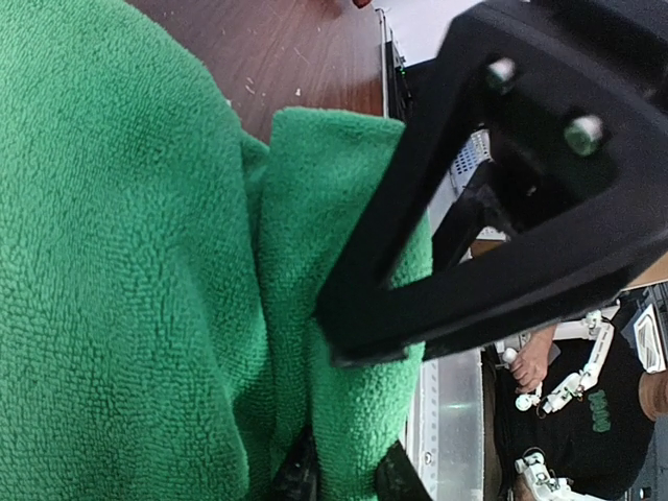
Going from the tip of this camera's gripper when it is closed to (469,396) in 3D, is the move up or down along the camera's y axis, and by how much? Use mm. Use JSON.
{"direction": "down", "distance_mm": 144}

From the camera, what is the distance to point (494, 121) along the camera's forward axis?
0.221ft

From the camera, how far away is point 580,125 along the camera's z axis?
4.9cm

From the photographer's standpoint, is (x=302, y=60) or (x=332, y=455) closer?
(x=332, y=455)

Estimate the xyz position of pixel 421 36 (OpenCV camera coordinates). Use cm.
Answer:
(13.8, -39.6, 52.2)

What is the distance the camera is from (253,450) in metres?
0.085

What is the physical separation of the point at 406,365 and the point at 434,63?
7.1cm

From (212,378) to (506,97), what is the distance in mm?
86

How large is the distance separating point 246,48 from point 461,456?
0.456 m

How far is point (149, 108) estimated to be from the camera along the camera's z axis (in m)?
0.062

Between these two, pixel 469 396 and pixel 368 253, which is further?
pixel 469 396

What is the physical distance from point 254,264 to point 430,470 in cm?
25.4

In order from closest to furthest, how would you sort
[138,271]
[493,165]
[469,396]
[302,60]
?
[138,271], [493,165], [302,60], [469,396]

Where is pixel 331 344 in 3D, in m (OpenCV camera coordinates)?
(-0.003, 0.018, 0.074)

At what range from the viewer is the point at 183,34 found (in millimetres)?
99

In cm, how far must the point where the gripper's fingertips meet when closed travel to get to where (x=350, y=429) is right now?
2.3

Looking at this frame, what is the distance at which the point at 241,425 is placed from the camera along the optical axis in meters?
0.080

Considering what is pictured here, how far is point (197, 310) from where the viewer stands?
0.225ft

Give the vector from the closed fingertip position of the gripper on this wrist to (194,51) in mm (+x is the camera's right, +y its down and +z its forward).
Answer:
(-55, -128, 11)

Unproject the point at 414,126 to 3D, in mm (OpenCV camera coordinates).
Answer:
(15, -29, 70)

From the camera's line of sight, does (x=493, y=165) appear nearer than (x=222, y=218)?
No

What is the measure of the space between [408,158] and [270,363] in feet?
0.198

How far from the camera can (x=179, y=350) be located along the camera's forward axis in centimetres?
6.2

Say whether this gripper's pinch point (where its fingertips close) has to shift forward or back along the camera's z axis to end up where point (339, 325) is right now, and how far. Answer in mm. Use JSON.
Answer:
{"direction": "back", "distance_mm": 19}

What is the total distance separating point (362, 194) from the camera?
3.34 inches

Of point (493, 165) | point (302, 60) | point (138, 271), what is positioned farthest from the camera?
point (302, 60)
